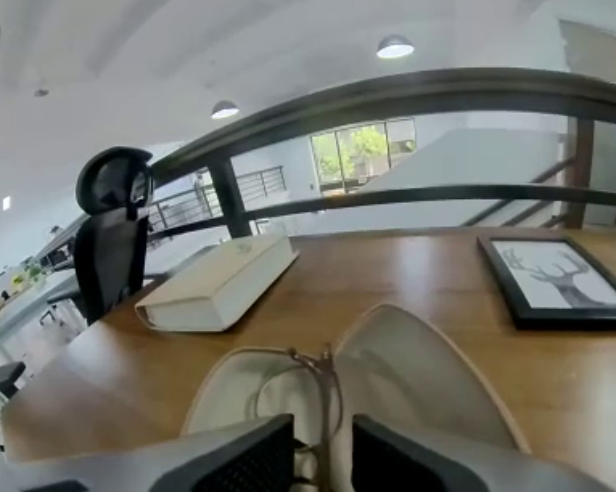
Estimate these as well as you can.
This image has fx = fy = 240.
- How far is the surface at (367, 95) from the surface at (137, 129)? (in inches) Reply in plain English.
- About 223.5 inches, straight-line.
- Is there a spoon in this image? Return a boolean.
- false
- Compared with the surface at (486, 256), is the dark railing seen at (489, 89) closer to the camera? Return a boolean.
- false
